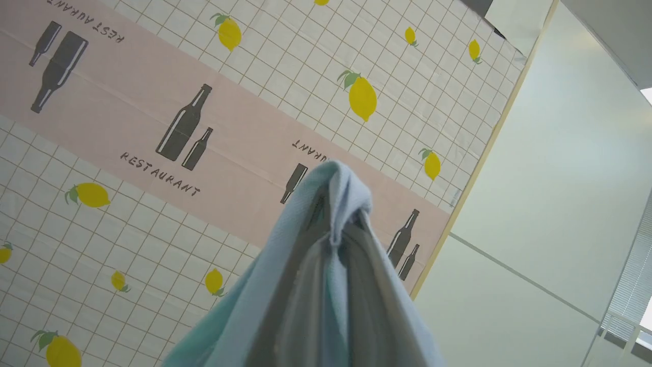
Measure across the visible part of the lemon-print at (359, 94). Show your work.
Actual size: about 12.1 cm
Opposite edges: (348, 70), (370, 115)
Size in pixels = sqrt((370 - 348)^2 + (115 - 70)^2) = 50 px
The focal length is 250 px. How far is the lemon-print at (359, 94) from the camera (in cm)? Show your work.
Depth = focal length * actual size / size in pixels = 250 * 12.1 / 50 = 60.5 cm
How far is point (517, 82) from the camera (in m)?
0.706
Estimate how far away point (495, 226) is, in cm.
73.3
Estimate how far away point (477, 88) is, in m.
0.677
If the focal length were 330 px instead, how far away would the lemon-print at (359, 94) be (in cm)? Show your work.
Depth = focal length * actual size / size in pixels = 330 * 12.1 / 50 = 79.9 cm
